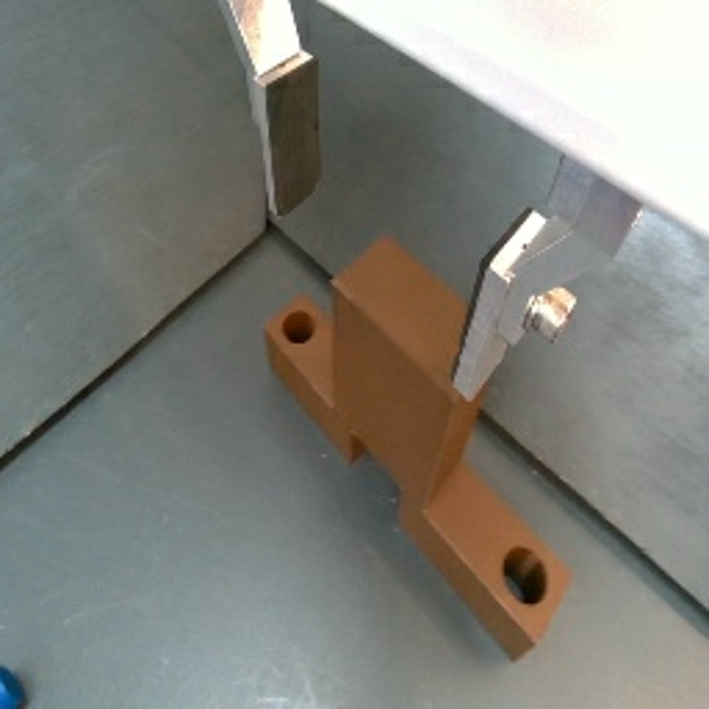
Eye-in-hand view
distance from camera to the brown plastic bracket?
180 mm
